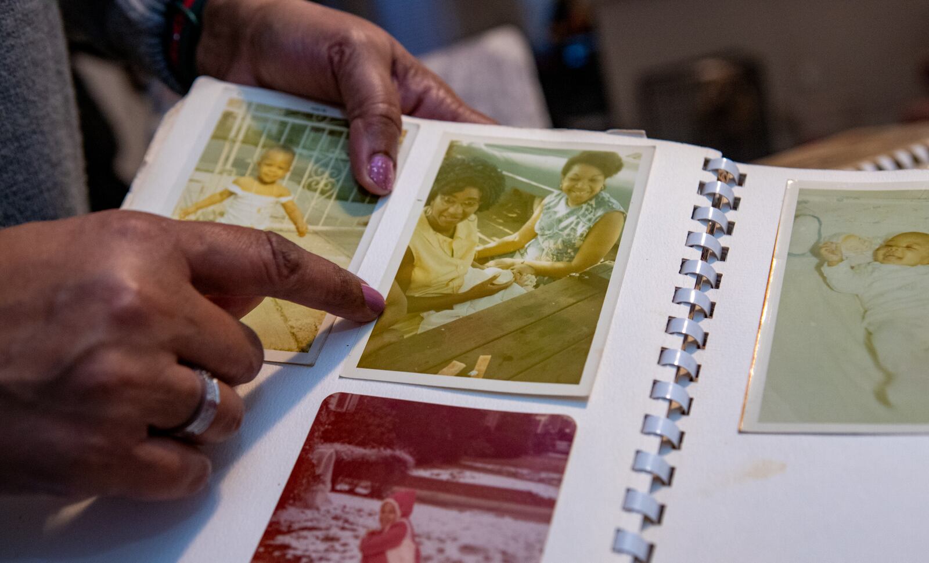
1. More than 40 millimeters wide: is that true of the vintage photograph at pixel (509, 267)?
Yes.
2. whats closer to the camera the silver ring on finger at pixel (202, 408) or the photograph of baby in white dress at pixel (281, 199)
The silver ring on finger.
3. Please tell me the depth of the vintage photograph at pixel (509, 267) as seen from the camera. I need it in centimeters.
Approximately 38.6 centimeters.
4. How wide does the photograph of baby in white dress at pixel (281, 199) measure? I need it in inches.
Approximately 3.1 inches.
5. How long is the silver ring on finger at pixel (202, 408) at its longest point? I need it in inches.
Approximately 0.8 inches.
